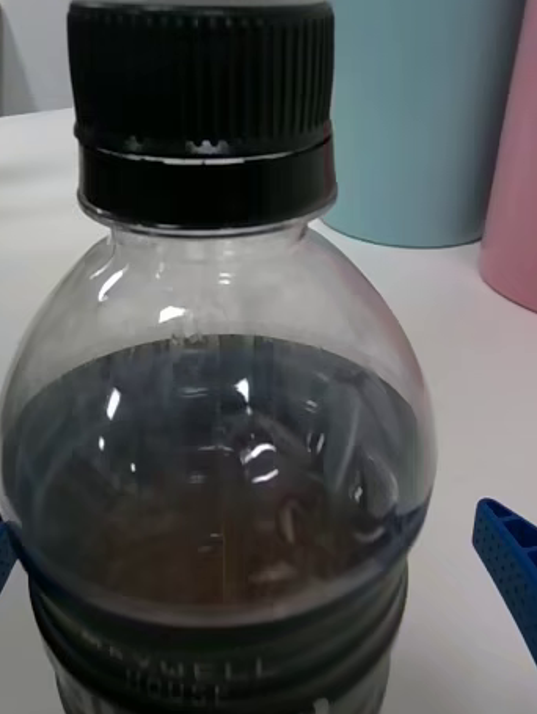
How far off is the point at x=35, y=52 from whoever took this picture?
133.6 cm

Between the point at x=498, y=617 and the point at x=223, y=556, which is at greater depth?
the point at x=498, y=617

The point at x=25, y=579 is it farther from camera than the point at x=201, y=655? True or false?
true

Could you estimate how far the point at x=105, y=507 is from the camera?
8.5 cm

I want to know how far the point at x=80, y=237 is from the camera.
48.5 cm

